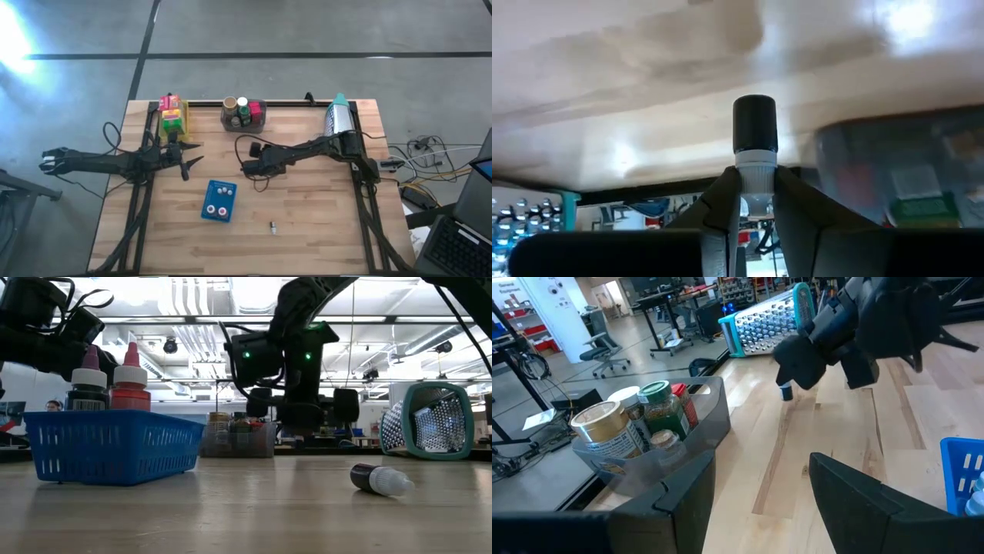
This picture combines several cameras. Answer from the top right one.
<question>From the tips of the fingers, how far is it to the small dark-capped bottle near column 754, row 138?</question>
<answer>2.2 centimetres</answer>
